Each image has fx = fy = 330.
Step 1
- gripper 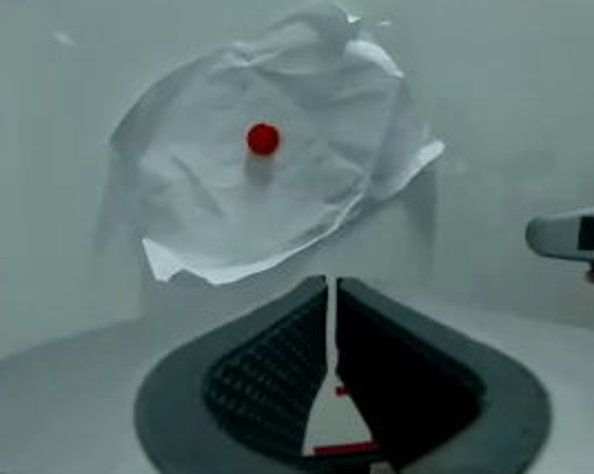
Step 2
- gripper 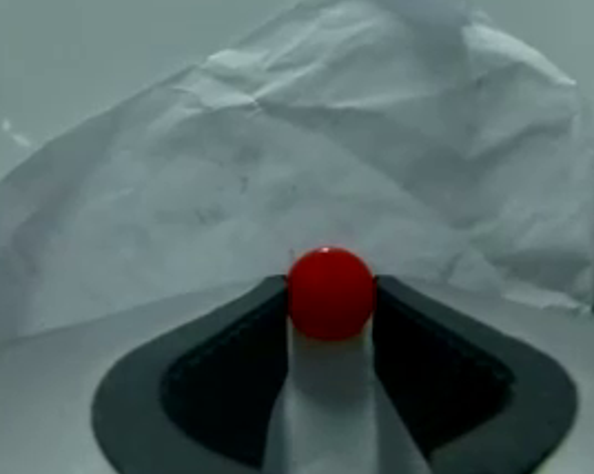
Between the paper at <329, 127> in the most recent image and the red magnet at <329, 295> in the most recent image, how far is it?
Close to 61 millimetres.
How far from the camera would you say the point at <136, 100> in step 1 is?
301 millimetres or so.
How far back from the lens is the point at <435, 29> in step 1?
Roughly 285 millimetres from the viewpoint.
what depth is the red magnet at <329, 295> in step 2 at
Estimated at 112 millimetres.
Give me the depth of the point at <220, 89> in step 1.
Roughly 300 millimetres from the viewpoint.
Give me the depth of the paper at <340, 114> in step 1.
About 299 millimetres.
